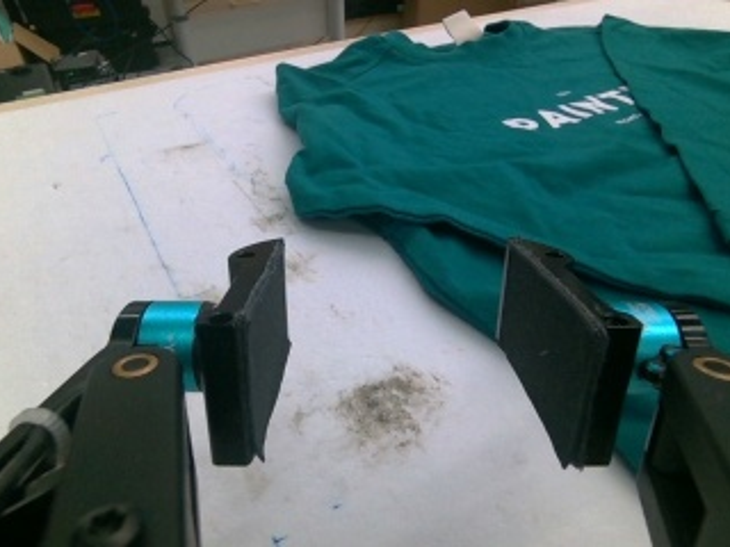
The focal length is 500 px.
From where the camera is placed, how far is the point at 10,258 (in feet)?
0.674

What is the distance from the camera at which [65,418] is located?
0.216 ft

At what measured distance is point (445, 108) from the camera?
31.6 cm

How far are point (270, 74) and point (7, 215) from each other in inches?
8.73

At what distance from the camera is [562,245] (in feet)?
0.652

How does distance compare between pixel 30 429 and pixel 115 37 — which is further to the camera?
pixel 115 37

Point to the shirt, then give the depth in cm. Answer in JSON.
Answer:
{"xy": [466, 270], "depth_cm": 18.7}

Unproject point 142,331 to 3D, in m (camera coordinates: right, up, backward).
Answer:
(-0.037, -0.010, -0.081)

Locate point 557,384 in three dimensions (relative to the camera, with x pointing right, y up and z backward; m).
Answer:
(0.033, -0.019, -0.086)

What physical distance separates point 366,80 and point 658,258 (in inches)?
9.28

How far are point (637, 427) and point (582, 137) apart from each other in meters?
0.198

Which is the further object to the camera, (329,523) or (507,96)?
(507,96)

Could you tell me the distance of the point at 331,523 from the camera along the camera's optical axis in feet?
0.401

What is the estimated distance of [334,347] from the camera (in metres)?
0.167

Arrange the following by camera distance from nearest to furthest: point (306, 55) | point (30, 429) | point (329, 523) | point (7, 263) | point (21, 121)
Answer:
point (30, 429)
point (329, 523)
point (7, 263)
point (21, 121)
point (306, 55)

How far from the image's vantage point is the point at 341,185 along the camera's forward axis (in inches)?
8.71

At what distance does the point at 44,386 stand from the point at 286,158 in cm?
16.6

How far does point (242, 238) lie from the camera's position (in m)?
0.215
